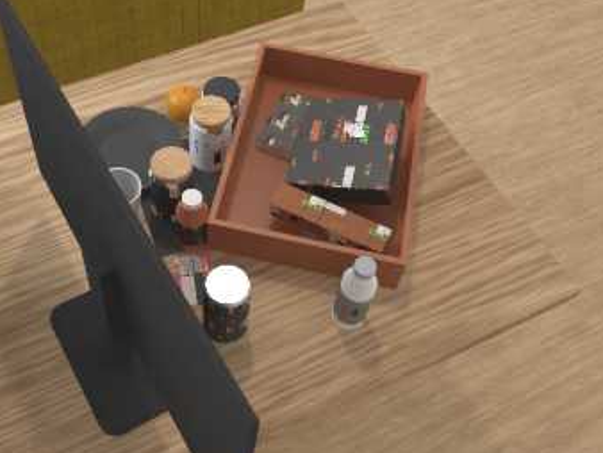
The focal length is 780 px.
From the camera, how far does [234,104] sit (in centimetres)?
128.1

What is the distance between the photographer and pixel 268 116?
138.3cm

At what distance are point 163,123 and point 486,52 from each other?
1.568 metres

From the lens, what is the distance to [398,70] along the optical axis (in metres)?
1.379

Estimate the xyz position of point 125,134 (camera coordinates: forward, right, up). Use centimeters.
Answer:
(132.4, -30.4, 16.0)

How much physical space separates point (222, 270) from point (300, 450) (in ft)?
2.871

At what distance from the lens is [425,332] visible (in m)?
1.190

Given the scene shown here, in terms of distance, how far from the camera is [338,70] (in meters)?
1.398

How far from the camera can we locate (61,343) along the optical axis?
1099 mm

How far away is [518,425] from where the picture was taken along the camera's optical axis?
1909 millimetres

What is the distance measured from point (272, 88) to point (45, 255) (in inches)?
20.24

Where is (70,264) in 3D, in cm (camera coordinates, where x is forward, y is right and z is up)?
(118.0, -35.7, -5.9)

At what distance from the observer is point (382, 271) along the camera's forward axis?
118.7cm

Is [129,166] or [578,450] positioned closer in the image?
[129,166]

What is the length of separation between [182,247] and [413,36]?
1.634m
